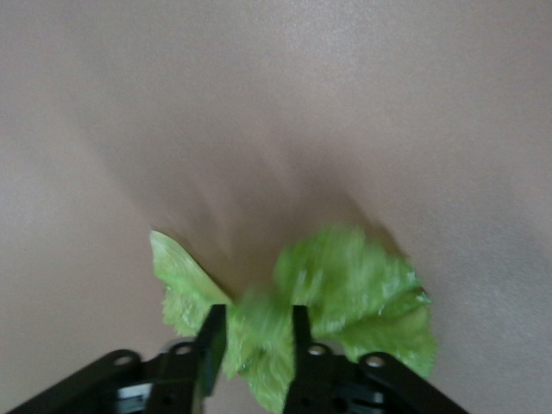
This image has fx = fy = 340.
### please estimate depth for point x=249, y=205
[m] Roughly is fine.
Estimated at 0.18 m.

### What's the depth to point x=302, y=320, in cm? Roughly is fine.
14 cm or so.

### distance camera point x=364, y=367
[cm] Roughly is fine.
About 11 cm.

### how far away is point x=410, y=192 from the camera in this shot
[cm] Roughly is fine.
That's 16 cm.

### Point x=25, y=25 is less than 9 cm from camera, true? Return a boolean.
False

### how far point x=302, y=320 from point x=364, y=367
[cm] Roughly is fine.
About 4 cm, straight-line.

